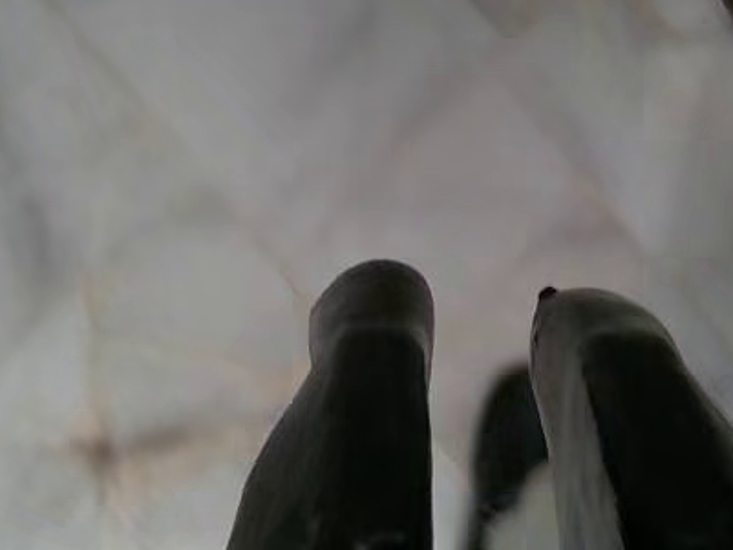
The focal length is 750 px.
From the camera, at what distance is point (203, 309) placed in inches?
25.76

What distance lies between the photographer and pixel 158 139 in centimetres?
66.9

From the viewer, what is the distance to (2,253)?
0.670 metres

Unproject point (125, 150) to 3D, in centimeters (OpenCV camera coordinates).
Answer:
(-21.5, -11.2, 66.9)

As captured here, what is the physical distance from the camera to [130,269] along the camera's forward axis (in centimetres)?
66.0

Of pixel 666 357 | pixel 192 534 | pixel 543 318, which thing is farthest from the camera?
pixel 192 534

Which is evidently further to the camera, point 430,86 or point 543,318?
point 430,86

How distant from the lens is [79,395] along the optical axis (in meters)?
0.656

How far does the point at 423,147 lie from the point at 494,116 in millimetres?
70

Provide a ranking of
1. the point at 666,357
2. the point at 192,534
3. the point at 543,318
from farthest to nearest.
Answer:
the point at 192,534 → the point at 543,318 → the point at 666,357

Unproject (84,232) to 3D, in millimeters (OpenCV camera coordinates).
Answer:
(-247, -38, 665)

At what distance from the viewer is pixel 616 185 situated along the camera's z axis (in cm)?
63.9

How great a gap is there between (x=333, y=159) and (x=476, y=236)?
0.473ft

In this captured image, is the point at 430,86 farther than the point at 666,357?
Yes

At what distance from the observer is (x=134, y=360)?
0.655m

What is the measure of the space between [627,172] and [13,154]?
1.804ft

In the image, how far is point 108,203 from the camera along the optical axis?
0.666 m

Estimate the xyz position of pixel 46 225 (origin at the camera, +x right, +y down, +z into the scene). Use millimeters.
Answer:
(-282, -44, 668)

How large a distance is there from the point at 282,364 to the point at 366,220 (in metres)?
0.145

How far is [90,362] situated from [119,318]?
44mm

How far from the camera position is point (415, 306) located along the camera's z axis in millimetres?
92

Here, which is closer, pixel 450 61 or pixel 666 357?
pixel 666 357

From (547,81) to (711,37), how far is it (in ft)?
0.538
